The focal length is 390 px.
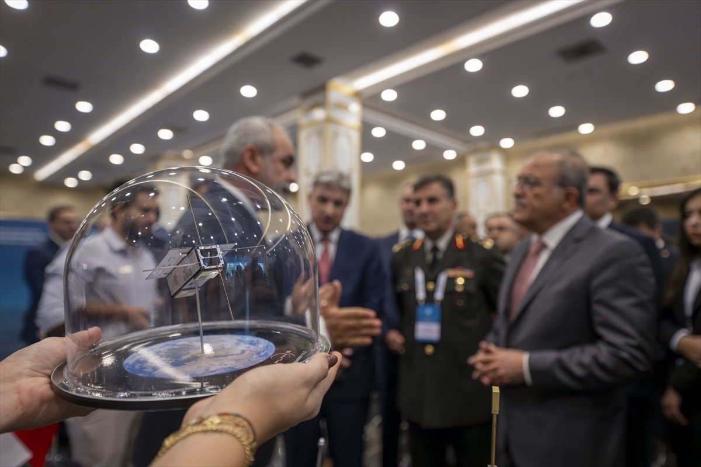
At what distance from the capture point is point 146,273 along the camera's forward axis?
760 mm

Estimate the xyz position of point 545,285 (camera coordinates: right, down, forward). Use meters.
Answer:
(0.64, 0.17, 1.28)

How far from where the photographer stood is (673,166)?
3.29ft

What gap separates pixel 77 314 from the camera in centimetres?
77

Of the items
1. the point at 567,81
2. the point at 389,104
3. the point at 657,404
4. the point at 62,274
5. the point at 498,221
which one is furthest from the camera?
the point at 498,221

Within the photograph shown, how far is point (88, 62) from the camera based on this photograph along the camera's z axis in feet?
3.29

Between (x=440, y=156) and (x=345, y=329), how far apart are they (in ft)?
9.50

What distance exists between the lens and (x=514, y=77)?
5.48 ft

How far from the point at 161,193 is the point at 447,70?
8.34 feet

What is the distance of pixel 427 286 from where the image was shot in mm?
2170

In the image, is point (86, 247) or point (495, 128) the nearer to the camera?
point (86, 247)

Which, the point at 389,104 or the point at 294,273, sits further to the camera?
the point at 389,104

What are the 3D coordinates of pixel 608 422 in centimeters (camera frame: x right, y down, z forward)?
(76, 56, 115)

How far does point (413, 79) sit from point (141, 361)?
3470 mm

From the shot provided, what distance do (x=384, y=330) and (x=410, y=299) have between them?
0.97 feet

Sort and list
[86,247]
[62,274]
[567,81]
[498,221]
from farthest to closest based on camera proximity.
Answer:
1. [498,221]
2. [567,81]
3. [62,274]
4. [86,247]

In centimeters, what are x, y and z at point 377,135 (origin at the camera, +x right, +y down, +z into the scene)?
(33, -119, 470)

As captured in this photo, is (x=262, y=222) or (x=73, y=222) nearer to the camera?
(x=262, y=222)

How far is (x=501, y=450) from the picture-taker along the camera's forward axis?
1.21 metres

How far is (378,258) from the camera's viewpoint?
2.18 meters

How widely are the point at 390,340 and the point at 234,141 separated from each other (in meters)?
1.42

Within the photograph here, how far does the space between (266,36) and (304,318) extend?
958mm

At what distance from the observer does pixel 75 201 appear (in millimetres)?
1073
